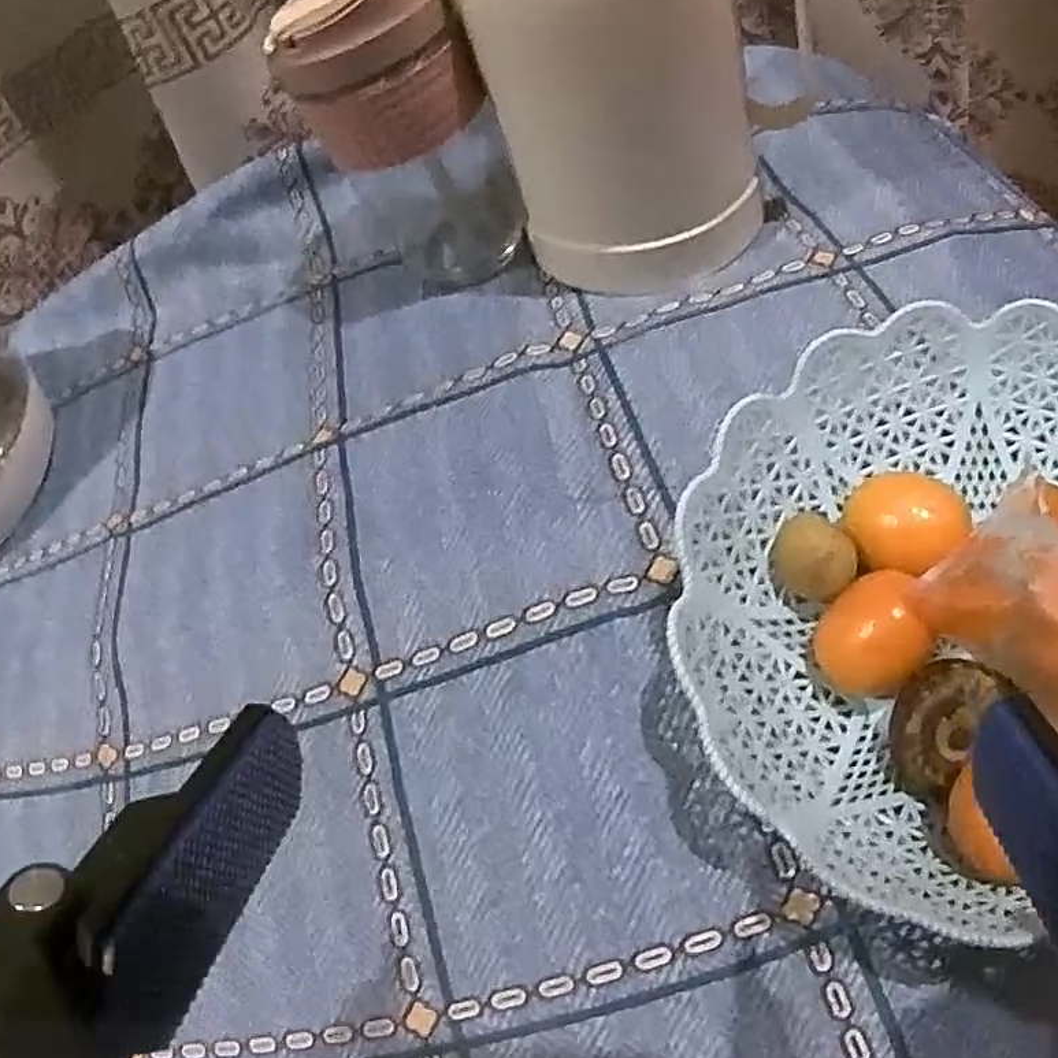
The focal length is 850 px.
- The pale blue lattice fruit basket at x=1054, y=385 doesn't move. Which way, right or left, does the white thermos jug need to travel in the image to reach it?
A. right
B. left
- A
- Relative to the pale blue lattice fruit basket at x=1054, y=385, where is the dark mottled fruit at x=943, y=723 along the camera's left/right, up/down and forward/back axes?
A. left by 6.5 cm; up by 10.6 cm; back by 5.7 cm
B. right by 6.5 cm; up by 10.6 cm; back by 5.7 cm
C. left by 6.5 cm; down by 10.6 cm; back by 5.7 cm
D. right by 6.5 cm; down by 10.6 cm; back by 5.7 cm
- C
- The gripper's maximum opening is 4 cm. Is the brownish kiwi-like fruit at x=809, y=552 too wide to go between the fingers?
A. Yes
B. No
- B
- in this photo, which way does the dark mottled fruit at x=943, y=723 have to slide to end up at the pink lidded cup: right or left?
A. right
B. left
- B
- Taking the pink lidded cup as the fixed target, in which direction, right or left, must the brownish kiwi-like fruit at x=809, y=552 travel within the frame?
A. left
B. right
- A
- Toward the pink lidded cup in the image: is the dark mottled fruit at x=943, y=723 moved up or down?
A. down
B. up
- B
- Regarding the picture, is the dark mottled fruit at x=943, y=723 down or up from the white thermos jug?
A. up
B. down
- B
